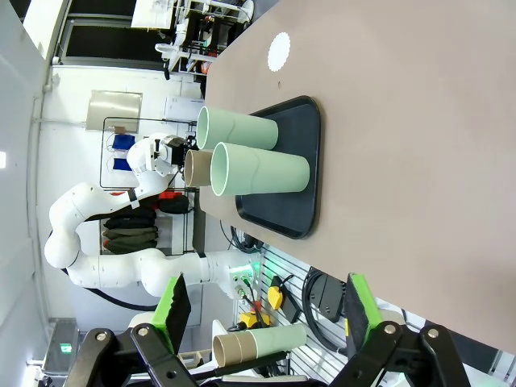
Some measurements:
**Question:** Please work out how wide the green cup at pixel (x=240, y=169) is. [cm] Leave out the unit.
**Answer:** 7.2

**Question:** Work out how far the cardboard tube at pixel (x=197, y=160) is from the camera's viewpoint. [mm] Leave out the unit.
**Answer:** 619

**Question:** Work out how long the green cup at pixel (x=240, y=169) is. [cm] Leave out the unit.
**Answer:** 17.2

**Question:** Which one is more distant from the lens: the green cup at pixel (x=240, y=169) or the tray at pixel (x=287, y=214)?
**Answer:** tray

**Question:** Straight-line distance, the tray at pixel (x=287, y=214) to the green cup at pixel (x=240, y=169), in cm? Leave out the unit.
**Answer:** 17.6

